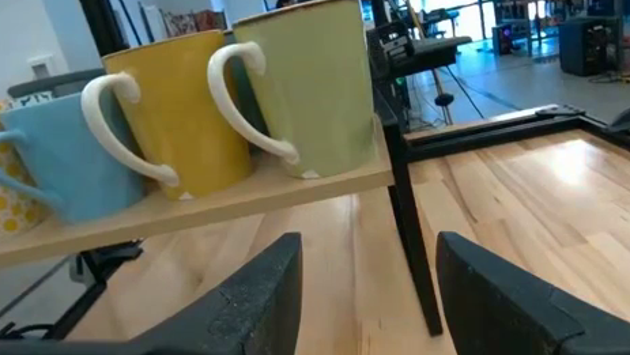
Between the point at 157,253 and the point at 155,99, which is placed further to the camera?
the point at 157,253

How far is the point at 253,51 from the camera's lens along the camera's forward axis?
294mm

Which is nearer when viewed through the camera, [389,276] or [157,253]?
[389,276]

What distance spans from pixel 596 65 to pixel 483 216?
3803 mm

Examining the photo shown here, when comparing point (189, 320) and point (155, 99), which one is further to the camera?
point (155, 99)

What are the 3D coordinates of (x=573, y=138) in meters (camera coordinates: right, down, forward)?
(0.419, -0.064, 0.686)

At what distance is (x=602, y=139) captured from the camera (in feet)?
2.13

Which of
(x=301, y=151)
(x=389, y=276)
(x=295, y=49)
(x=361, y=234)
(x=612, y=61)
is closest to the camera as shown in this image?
(x=295, y=49)

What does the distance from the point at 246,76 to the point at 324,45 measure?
67mm

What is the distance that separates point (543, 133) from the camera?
2.386 ft

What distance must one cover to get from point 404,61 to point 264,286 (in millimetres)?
1077

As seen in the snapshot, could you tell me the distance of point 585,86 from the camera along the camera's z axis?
10.685 feet

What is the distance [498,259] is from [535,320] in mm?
24

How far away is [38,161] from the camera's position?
33.5cm

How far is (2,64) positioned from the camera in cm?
474.7

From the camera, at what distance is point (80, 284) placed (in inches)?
22.63

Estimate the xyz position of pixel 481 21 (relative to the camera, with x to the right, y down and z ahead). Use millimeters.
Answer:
(1785, -1682, 4589)

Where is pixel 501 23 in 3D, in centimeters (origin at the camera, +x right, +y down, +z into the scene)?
(197.4, -162.8, 450.8)

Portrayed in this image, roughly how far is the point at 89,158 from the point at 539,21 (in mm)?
4770

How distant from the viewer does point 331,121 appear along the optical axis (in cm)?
31.2

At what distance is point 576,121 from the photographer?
0.71 m

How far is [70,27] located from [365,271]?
5443 millimetres

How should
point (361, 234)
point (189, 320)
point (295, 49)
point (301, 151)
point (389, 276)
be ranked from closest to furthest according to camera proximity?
point (189, 320)
point (295, 49)
point (301, 151)
point (389, 276)
point (361, 234)
